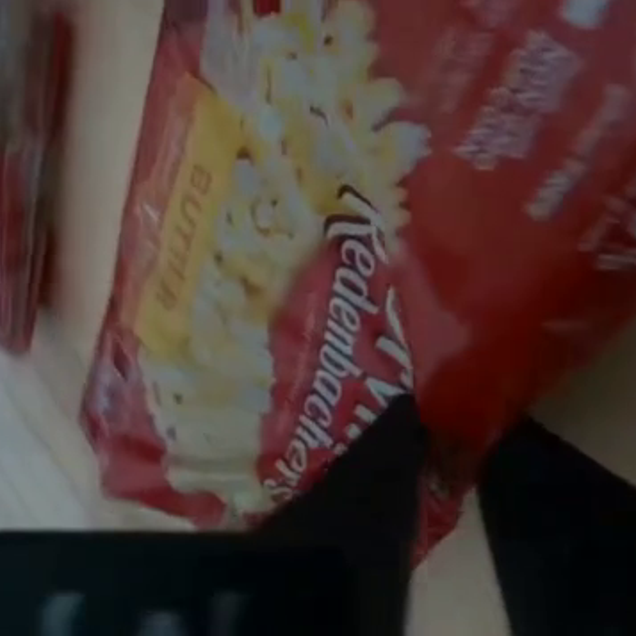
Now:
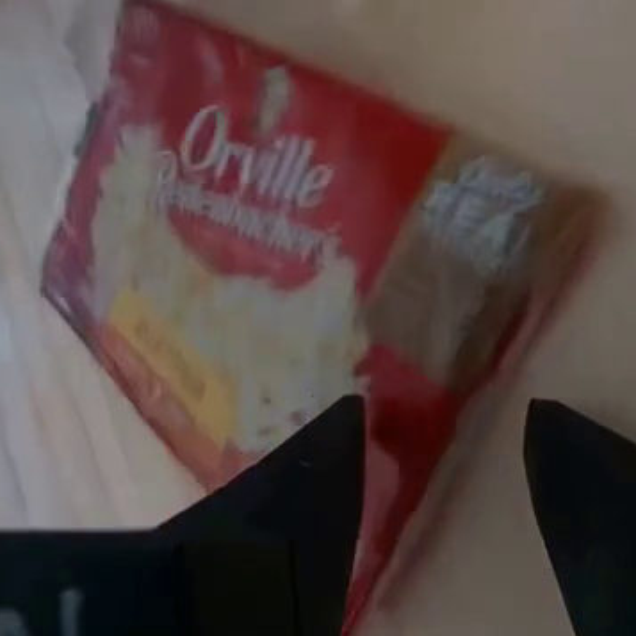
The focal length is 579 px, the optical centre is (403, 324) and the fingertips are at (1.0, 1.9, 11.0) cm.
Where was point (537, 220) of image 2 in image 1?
[8, 4]
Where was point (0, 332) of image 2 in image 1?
out of view
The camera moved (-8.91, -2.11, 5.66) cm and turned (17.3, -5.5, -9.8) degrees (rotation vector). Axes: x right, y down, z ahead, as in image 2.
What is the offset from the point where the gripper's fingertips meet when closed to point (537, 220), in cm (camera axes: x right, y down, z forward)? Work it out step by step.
Match in image 1: (8, 4)
Lens distortion: small
With the camera's turn undone = (8, 4) rotated by (-17.3, 5.5, 9.8) degrees = (160, 168)
Parallax in x = 160 - 537 = -377 px
Pixels from centre = 160 - 403 = -243 px
Depth = (focal length × move right - pixels from centre × move ahead) / parallax = (579 × (-8.91) - (-243) × 5.66) / (-377) = (-5158.89 - (-1375.38)) / (-377) = -3783.51 / (-377) = 10.0 cm
Right of the camera = (x - centre x) × depth / focal length = (537 - 403) × 10.0 / 579 = 2.3 cm
Down from the camera = (y - centre y) × depth / focal length = (220 - 324) × 10.0 / 579 = -1.8 cm
From the fingertips = (right, down, depth) - fingertips = (2.3, -1.8, 10.0) - (1.0, 1.9, 11.0) = (1.3, -3.7, -1.0) cm
Between the fingers? no
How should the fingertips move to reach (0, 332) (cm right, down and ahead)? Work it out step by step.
Match in image 1: out of view, so can't triangulate
Depth ≈ 24.2 cm
Right of the camera ≈ -17.0 cm
Down from the camera ≈ 0.3 cm
From the fingertips = (right, down, depth) - fingertips = (-17.0, 0.3, 24.2) - (1.0, 1.9, 11.0) = (-18.0, -1.6, 13.2) cm
Between the fingers? no
